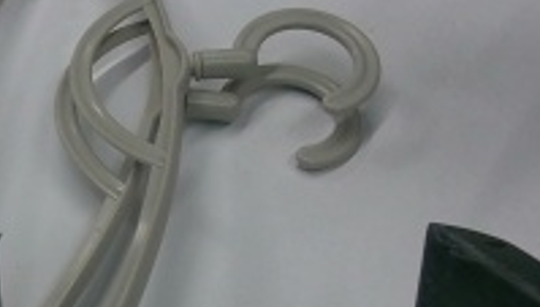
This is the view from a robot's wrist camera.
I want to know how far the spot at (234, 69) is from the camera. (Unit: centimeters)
I'd estimate 26.5 centimeters.

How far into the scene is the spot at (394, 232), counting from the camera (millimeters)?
The camera is 242 millimeters from the spot at (394, 232).

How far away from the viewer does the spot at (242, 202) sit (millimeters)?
245 millimeters.

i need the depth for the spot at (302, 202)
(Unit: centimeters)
Roughly 24.8 centimeters from the viewpoint.

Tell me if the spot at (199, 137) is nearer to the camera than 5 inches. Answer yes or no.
no

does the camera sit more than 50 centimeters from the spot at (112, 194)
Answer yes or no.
no

